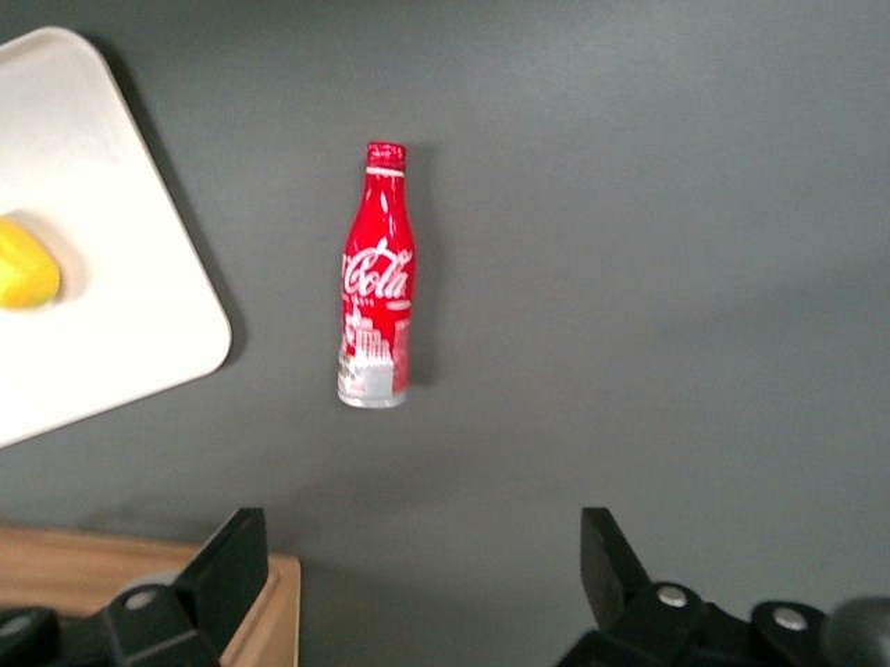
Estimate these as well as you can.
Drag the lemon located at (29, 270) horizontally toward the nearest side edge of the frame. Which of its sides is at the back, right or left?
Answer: Right
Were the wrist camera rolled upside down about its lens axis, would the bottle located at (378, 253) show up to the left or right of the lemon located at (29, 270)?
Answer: Left
